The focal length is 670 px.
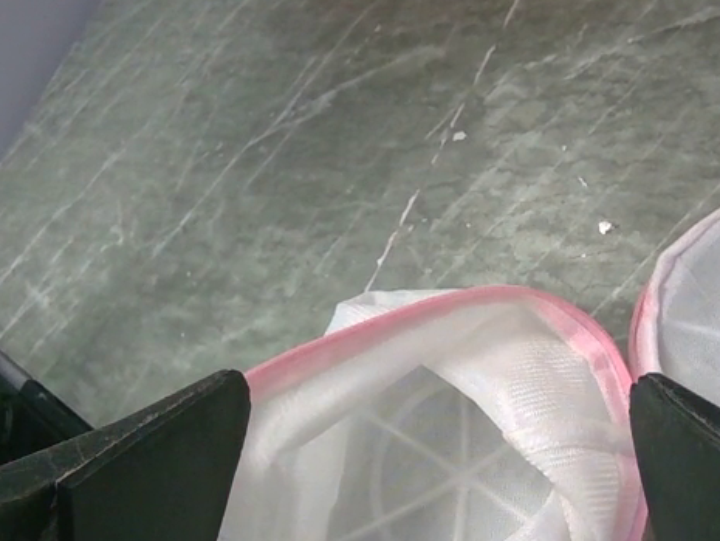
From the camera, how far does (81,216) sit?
588mm

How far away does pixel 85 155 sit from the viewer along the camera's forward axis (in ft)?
2.056

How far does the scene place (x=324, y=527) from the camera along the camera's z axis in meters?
0.316

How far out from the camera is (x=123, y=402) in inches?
18.16

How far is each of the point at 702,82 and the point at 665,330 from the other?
13.3 centimetres

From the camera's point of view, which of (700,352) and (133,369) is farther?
(133,369)

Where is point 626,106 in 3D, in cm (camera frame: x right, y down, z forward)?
(13.5, -8.4, 32.8)

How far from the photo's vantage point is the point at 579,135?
33.8 cm

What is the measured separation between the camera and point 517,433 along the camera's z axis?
0.226 meters

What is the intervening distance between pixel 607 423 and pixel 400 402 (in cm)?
12.1

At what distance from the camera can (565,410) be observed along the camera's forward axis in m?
0.231

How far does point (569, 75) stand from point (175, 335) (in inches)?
11.54

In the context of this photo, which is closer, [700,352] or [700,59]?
[700,352]

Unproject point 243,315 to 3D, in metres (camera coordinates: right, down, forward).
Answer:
(-0.069, 0.028, 0.428)

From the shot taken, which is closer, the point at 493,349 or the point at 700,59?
the point at 493,349

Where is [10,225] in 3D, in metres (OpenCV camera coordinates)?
(-0.308, -0.039, 0.654)

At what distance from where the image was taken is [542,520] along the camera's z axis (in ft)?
0.690

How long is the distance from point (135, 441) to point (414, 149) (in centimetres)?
31.7

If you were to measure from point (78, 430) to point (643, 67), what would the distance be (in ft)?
1.363

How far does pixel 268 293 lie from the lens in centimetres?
42.3

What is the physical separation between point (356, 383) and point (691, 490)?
0.171 metres

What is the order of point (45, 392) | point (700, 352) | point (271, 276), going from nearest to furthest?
point (700, 352), point (271, 276), point (45, 392)

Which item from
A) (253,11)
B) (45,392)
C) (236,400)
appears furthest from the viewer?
(253,11)
